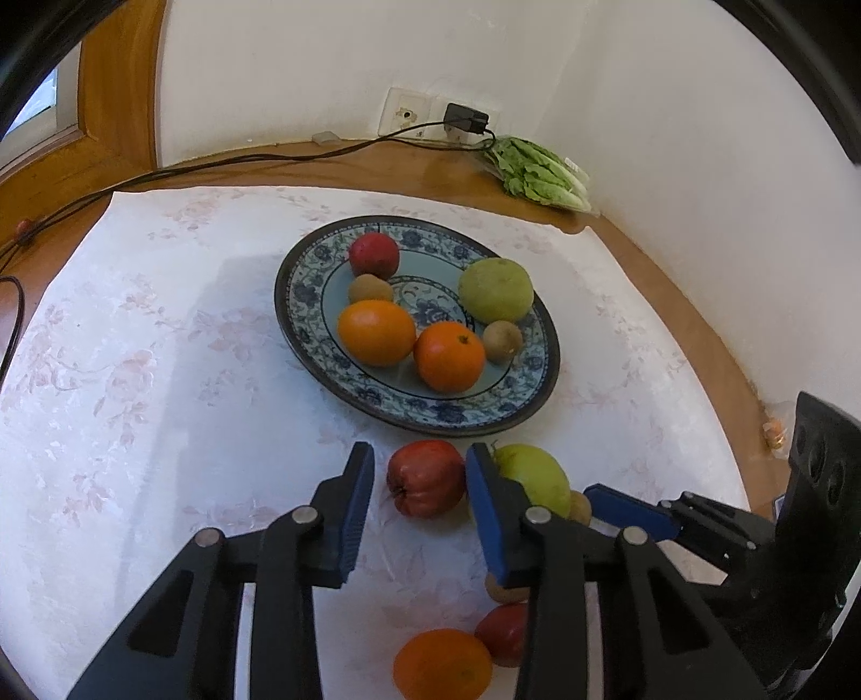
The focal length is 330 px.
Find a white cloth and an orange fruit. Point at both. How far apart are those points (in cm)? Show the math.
White cloth: pixel (160, 409), depth: about 12.0 cm
Orange fruit: pixel (375, 329), depth: about 14.7 cm
Gap in the image plane: about 10.9 cm
Depth gap = 14.7 - 12.0 = 2.7 cm
Straight-line distance = sqrt(gap in the image plane^2 + depth gap^2) = sqrt(10.9^2 + 2.7^2) = 11.2 cm
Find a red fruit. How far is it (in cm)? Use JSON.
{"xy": [425, 477], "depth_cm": 11.8}
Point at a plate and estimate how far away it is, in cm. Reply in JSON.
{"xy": [315, 275], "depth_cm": 18.7}
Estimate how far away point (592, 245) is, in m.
0.38
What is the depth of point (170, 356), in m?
0.14
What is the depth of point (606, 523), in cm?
15.2
